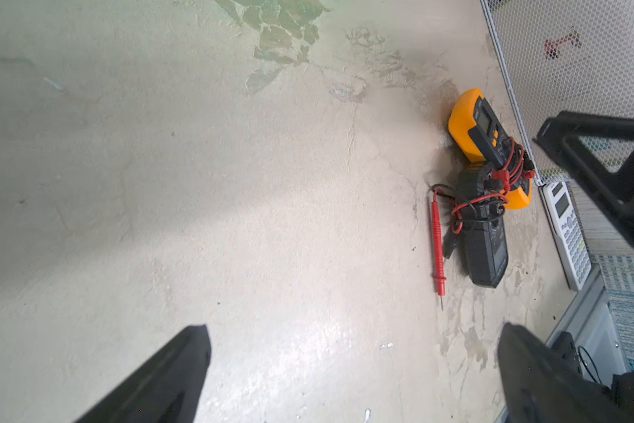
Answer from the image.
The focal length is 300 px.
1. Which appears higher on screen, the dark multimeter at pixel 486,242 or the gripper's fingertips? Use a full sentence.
The dark multimeter at pixel 486,242 is higher in the image.
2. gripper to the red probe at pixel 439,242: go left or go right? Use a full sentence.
To center on the red probe at pixel 439,242, the arm must translate right.
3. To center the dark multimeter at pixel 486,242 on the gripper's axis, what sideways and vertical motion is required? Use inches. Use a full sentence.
To center the dark multimeter at pixel 486,242 on the tool axis, the gripper moves 5.2 in right and 4.4 in down.
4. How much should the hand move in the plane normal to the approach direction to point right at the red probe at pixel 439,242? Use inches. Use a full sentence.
The in-plane displacement from the gripper axis to the red probe at pixel 439,242 amounts to 3.4 in right and 4.6 in down.
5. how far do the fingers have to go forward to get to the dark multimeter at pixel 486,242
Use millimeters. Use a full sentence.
The approach depth from the fingertips to the dark multimeter at pixel 486,242 is about 177 mm.
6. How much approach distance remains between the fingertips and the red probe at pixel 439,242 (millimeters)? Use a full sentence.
In the pointing direction, the distance still to close between the jaws and the red probe at pixel 439,242 is 182 mm.
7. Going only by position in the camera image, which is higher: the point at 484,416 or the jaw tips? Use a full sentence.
The jaw tips are higher in the camera image.
